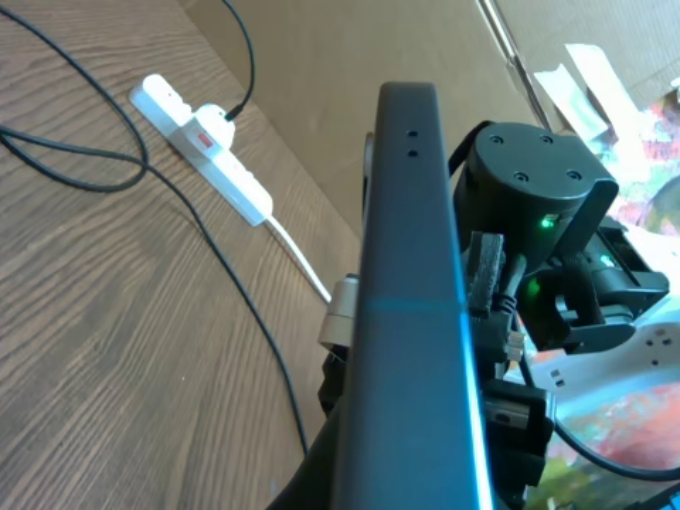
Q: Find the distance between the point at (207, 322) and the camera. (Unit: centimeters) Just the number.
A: 42.4
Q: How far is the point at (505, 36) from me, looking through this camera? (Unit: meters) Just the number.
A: 0.774
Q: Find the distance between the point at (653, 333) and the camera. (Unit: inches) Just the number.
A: 15.9
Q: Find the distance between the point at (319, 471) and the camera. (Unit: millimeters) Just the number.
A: 68
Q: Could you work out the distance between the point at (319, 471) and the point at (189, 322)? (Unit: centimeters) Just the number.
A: 36.0
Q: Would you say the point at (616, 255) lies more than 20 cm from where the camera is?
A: Yes.
